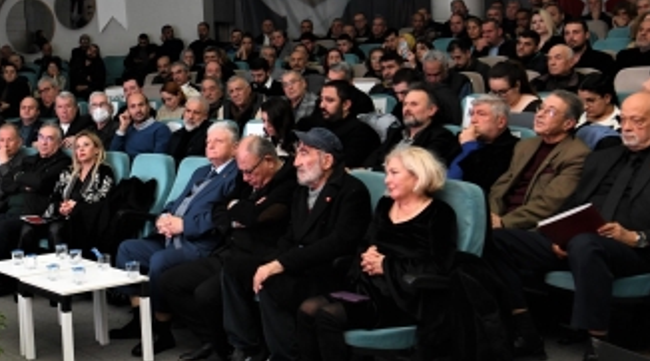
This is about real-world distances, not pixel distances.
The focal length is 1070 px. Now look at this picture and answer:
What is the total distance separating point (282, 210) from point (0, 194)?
2.56 meters

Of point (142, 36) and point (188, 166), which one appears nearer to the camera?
point (188, 166)

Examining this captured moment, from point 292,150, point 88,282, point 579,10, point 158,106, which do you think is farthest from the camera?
point 579,10

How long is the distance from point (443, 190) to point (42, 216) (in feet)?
9.20

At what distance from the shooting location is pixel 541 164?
4.62 meters

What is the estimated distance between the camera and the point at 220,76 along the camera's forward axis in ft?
29.1

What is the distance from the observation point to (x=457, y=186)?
394 centimetres

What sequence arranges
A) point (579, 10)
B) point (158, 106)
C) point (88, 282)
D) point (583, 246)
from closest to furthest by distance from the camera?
point (583, 246) < point (88, 282) < point (158, 106) < point (579, 10)

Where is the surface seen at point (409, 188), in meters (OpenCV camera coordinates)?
(0.30, 0.03, 3.84)

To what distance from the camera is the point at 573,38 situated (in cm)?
728

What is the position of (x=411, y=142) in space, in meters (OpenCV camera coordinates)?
(0.42, -0.19, 5.33)

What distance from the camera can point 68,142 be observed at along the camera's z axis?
6.41m

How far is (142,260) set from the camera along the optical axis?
5.33 m

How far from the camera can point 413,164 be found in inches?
151

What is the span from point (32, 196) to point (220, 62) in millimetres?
4181

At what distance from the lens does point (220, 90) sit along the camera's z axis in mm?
7835

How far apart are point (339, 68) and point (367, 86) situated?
4.14 ft

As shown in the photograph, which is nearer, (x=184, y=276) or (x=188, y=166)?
(x=184, y=276)

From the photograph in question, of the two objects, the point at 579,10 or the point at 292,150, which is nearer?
the point at 292,150

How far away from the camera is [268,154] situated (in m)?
4.64

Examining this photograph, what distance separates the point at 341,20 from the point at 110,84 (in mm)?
3134

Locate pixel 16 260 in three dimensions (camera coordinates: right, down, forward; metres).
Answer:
(-1.50, 0.39, 5.11)

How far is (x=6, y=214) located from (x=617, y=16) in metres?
5.71
